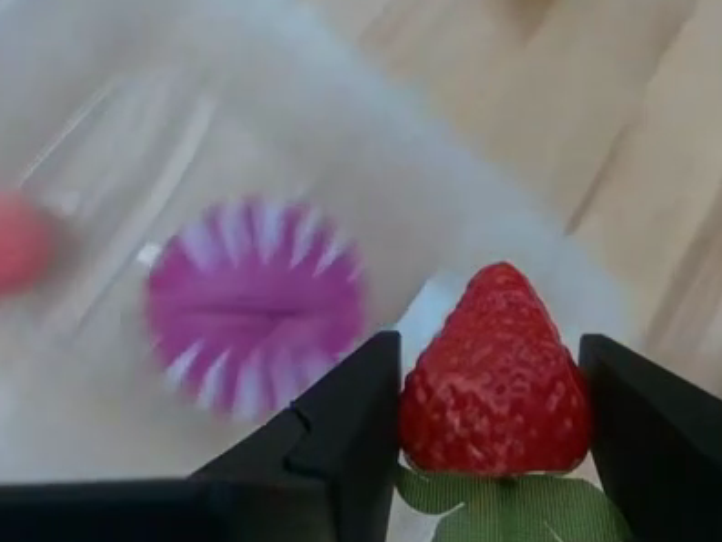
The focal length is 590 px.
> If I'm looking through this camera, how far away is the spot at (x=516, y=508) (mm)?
I'd say 82 mm.
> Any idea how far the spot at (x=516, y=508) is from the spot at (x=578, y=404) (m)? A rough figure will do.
They're about 0.02 m apart.
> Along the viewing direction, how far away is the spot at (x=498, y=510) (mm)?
The depth is 83 mm.
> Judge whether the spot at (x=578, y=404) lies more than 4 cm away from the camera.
yes
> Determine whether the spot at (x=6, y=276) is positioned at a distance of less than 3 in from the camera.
no
